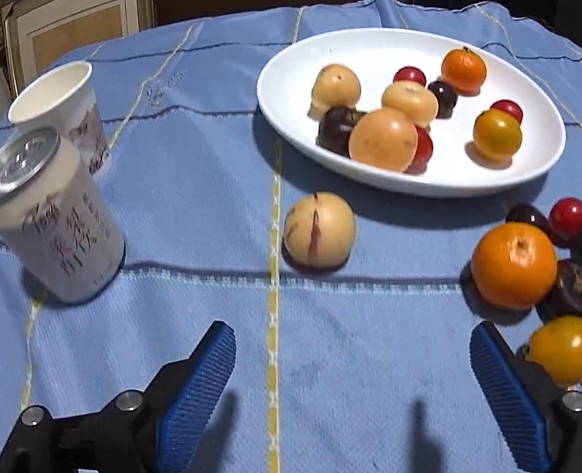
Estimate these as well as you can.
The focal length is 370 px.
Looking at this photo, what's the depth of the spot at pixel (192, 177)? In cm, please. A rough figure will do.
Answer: The camera is 26 cm from the spot at pixel (192, 177).
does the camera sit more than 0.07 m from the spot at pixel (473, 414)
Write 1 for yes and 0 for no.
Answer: 1
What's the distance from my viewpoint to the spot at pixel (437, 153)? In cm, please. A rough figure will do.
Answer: 25 cm or so.
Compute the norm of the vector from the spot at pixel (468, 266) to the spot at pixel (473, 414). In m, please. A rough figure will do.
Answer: Approximately 0.09 m.
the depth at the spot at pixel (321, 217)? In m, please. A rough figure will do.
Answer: Estimated at 0.18 m.
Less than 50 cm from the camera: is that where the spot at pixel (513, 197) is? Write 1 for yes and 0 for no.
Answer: 1
